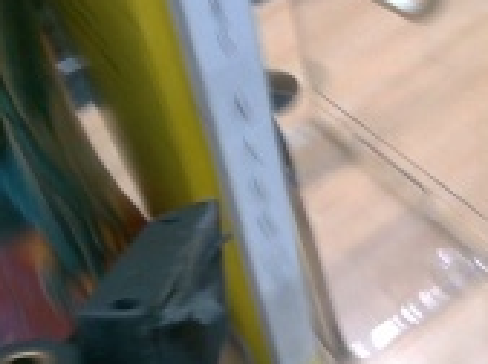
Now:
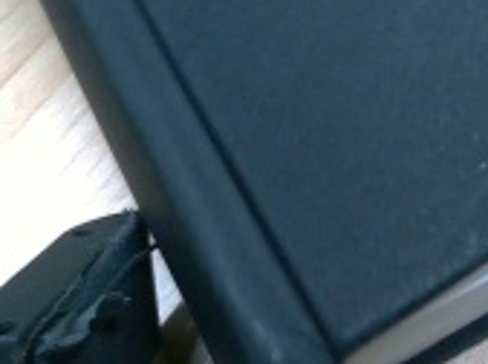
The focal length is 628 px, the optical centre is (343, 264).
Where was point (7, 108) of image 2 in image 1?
out of view
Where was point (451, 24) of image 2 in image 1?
out of view
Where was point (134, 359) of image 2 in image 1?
on the gripper
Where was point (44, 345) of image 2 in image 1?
on the gripper
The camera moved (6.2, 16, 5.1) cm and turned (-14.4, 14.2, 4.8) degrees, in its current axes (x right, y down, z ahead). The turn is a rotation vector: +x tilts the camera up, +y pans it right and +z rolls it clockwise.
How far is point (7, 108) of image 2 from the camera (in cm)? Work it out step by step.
In image 1: out of view, so can't triangulate
Estimated depth ≈ 12.0 cm
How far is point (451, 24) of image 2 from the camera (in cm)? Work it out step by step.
In image 1: out of view, so can't triangulate
Estimated depth ≈ 8.8 cm
